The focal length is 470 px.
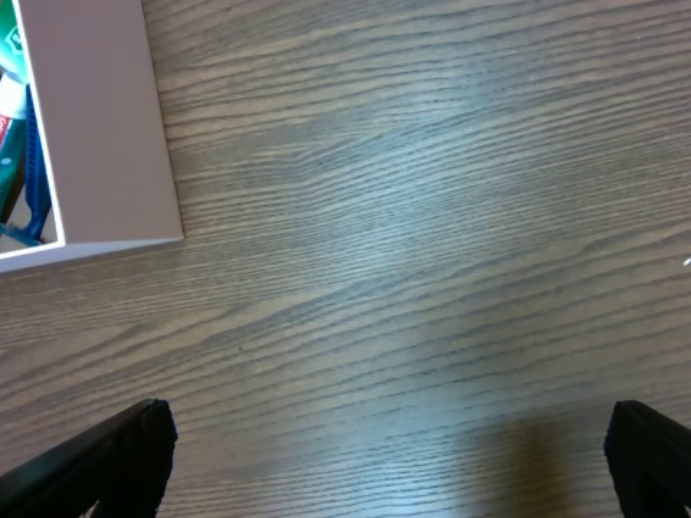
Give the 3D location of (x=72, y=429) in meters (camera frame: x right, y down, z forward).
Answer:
(-0.196, 0.123, 0.352)

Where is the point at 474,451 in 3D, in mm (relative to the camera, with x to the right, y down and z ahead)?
(83, 123, 293)

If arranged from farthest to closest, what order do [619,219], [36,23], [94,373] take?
1. [94,373]
2. [619,219]
3. [36,23]

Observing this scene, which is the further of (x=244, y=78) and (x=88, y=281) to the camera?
(x=88, y=281)

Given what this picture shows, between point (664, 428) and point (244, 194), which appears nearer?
point (664, 428)

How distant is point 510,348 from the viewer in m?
0.284

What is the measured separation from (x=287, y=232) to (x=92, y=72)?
5.40 inches

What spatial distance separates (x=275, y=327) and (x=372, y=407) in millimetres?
83

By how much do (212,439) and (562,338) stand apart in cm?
24.3

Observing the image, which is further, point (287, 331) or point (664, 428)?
point (287, 331)

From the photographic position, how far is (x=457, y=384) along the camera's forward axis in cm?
29.3

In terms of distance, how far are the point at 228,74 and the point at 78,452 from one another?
0.933 ft

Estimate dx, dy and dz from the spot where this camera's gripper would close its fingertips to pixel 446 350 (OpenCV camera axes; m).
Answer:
(0.057, 0.024, 0.198)

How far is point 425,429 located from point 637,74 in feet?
0.829

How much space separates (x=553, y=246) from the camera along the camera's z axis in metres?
0.275

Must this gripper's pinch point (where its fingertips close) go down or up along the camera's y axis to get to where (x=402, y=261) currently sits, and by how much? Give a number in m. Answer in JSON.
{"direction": "up", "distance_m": 0.033}

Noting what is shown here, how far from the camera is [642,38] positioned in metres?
0.258

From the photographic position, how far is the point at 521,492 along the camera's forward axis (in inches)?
11.34

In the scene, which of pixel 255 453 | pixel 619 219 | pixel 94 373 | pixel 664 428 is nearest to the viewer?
pixel 664 428

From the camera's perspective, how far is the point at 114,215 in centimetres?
25.8

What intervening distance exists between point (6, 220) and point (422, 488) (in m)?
0.345

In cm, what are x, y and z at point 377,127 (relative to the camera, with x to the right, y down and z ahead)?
(2.1, -8.3, 29.3)

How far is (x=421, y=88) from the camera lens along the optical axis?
0.286 m

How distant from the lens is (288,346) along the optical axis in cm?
31.4

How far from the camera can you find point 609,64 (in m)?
0.262

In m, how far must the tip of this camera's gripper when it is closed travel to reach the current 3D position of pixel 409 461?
0.232

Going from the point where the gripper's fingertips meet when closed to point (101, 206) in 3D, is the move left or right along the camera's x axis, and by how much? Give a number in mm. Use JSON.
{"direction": "left", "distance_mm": 132}
